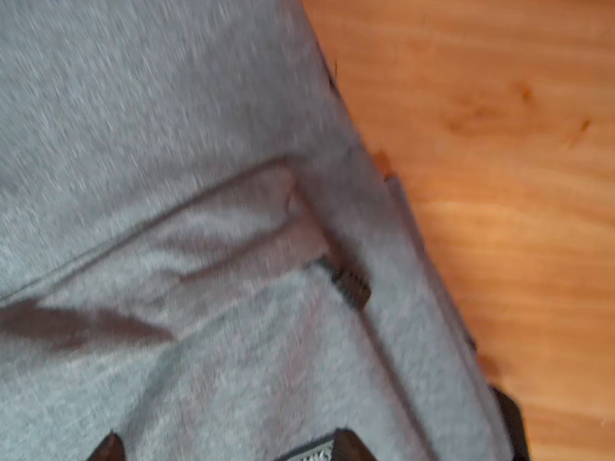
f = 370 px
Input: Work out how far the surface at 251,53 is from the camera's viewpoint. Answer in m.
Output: Around 0.16 m.
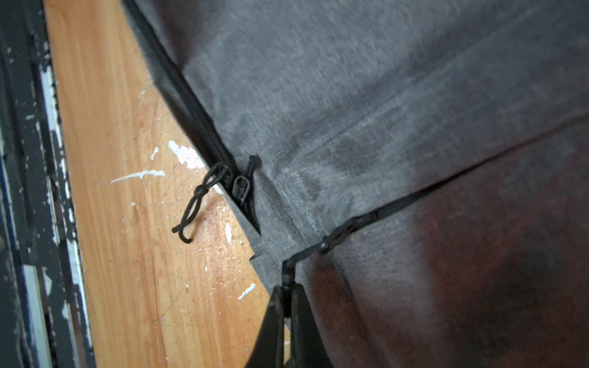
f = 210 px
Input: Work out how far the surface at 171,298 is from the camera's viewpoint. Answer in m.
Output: Around 0.18 m.
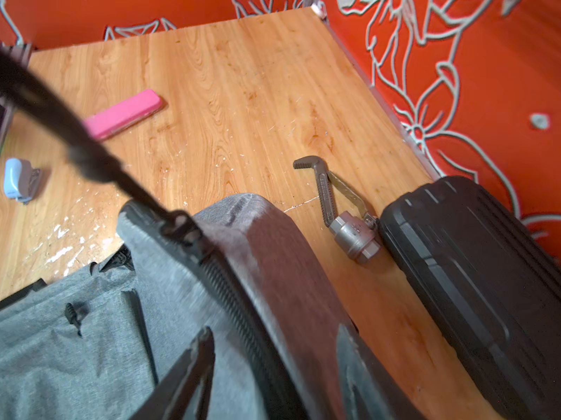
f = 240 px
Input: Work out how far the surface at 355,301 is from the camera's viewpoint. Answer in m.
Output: Around 0.32 m.
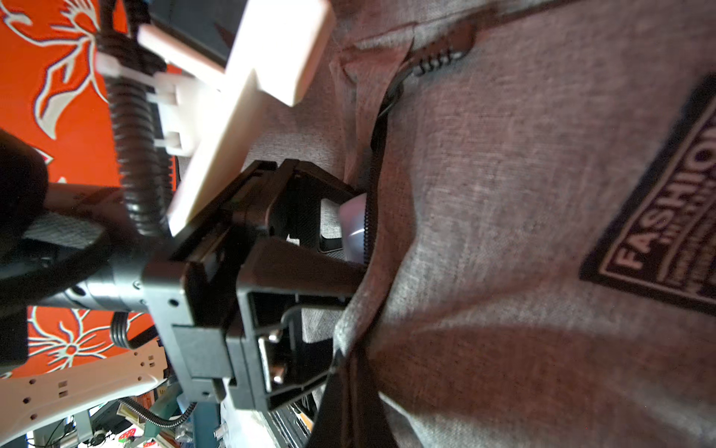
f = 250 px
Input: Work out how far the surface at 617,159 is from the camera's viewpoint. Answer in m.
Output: Around 0.06 m.
